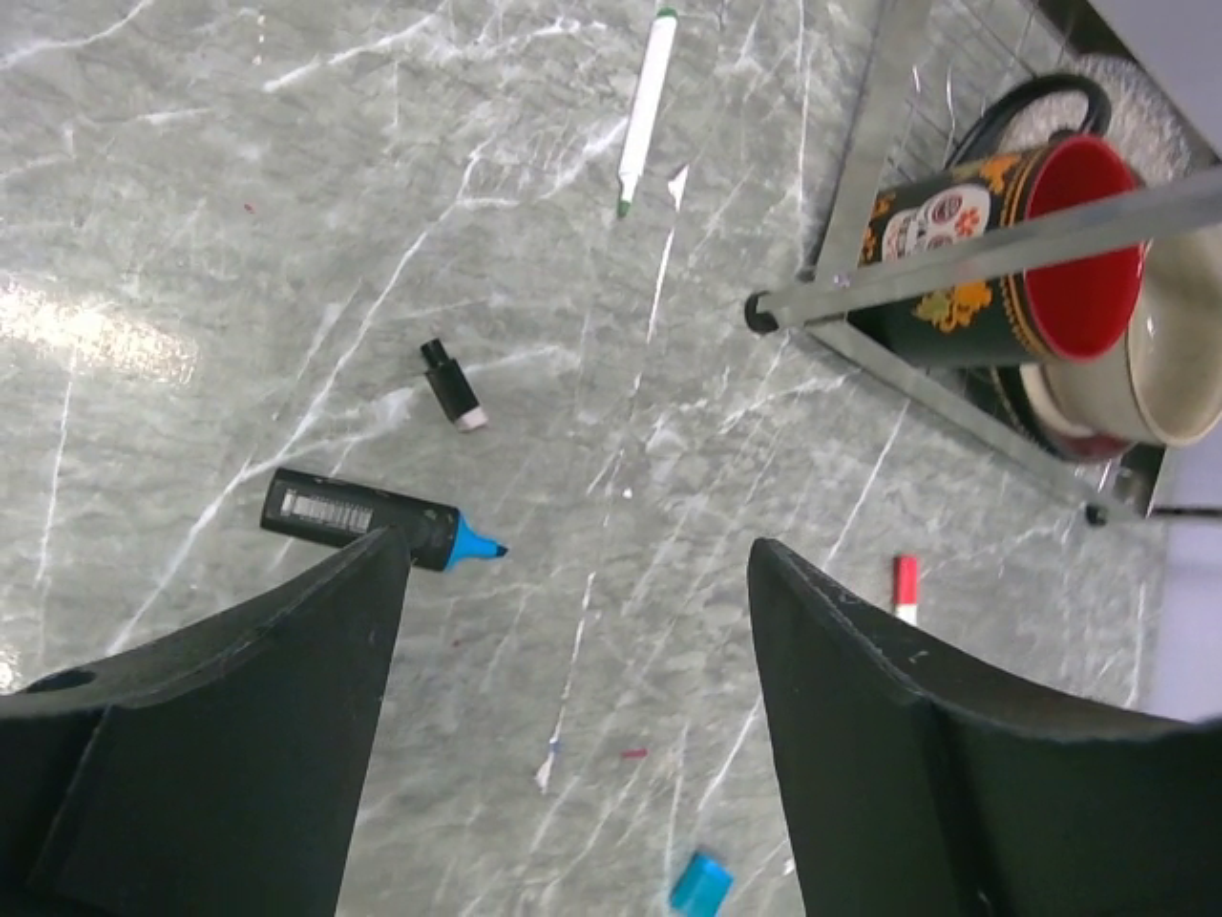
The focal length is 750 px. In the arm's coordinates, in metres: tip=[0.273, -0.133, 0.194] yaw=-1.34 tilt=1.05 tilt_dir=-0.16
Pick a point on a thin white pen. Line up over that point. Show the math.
Thin white pen: at (646, 106)
Where the gripper would land: (346, 522)
Gap right in the image ≈ 0.136 m
Gap up in the image ≈ 0.208 m
Image right, in the arm's axes = (cos(yaw), sin(yaw)) = (cos(-1.34), sin(-1.34)) = (0.229, -0.973)
Image up, in the arm's axes = (-sin(yaw), cos(yaw)) = (0.973, 0.229)
Move = gap right · image right + gap up · image up = 0.136 · (0.229, -0.973) + 0.208 · (0.973, 0.229) = (0.234, -0.085) m
New position = tip + move = (0.273, -0.133) + (0.234, -0.085) = (0.507, -0.218) m
Length of the move = √(0.234² + (-0.085)²) = 0.249 m
Lined up to begin with (within 0.02 m)? 0.249 ≥ 0.02, so no
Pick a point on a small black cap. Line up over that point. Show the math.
Small black cap: at (453, 383)
Where the gripper would land: (346, 522)
Gap right in the image ≈ 0.038 m
Gap up in the image ≈ 0.059 m
Image right, in the arm's axes = (cos(yaw), sin(yaw)) = (cos(-1.34), sin(-1.34)) = (0.229, -0.973)
Image up, in the arm's axes = (-sin(yaw), cos(yaw)) = (0.973, 0.229)
Move = gap right · image right + gap up · image up = 0.038 · (0.229, -0.973) + 0.059 · (0.973, 0.229) = (0.066, -0.023) m
New position = tip + move = (0.273, -0.133) + (0.066, -0.023) = (0.339, -0.156) m
Length of the move = √(0.066² + (-0.023)²) = 0.070 m
Lined up to begin with (within 0.02 m)? 0.070 ≥ 0.02, so no
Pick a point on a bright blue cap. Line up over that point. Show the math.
Bright blue cap: at (699, 881)
Where the gripper would land: (346, 522)
Gap right in the image ≈ 0.180 m
Gap up in the image ≈ -0.185 m
Image right, in the arm's axes = (cos(yaw), sin(yaw)) = (cos(-1.34), sin(-1.34)) = (0.229, -0.973)
Image up, in the arm's axes = (-sin(yaw), cos(yaw)) = (0.973, 0.229)
Move = gap right · image right + gap up · image up = 0.180 · (0.229, -0.973) + (-0.185) · (0.973, 0.229) = (-0.139, -0.218) m
New position = tip + move = (0.273, -0.133) + (-0.139, -0.218) = (0.134, -0.351) m
Length of the move = √((-0.139)² + (-0.218)²) = 0.259 m
Lined up to begin with (within 0.02 m)? 0.259 ≥ 0.02, so no
